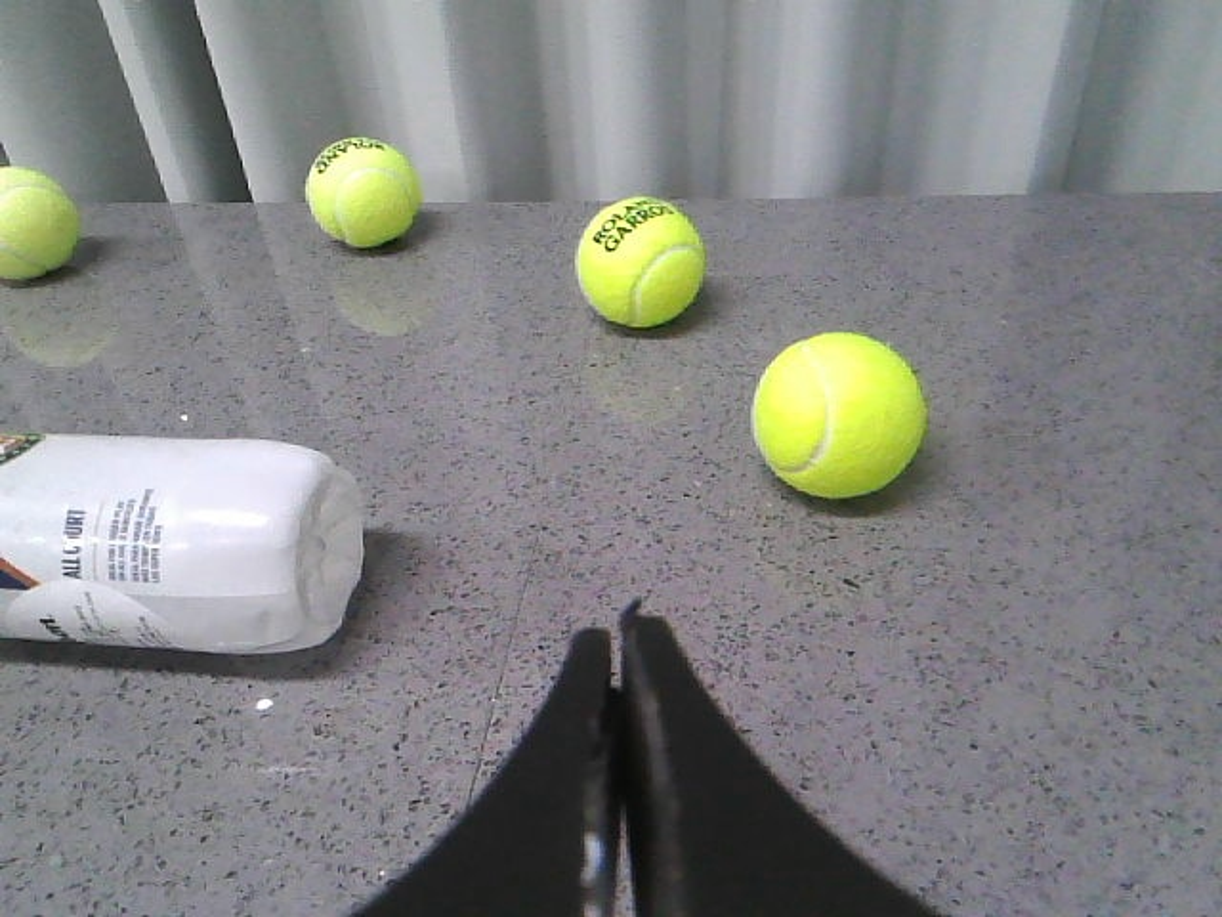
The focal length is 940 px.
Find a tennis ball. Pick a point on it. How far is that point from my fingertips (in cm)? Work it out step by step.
Where the fingertips would meet: pixel (629, 694), depth ≈ 11.7 cm
Tennis ball: pixel (837, 411), depth ≈ 35.0 cm
Ahead = object depth - fingertip depth = 35.0 - 11.7 = 23.3 cm
Right of the fingertips ≈ 8.3 cm
Down from the fingertips ≈ -4.1 cm
Distance = √(ahead² + right² + down²) = √(23.3² + 8.3² + (-4.1)²) = 25.1 cm
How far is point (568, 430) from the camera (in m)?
0.437
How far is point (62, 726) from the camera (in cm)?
31.9
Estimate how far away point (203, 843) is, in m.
0.281
